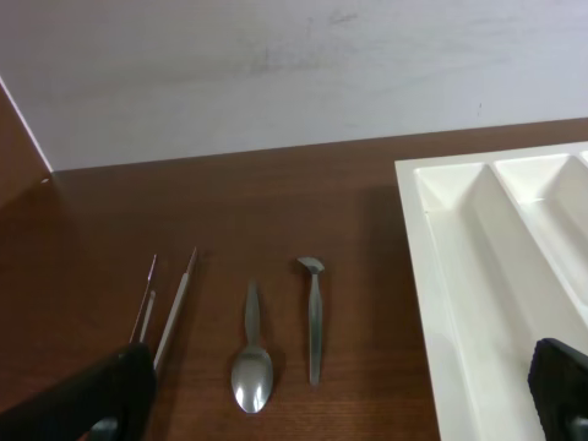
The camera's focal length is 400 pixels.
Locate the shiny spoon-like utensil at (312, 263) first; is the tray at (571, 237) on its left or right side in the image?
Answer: Right
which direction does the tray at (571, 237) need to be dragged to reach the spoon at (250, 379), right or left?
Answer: Left
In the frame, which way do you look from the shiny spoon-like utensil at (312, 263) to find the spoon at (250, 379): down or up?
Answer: Down
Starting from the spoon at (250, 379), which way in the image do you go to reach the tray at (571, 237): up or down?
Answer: Up
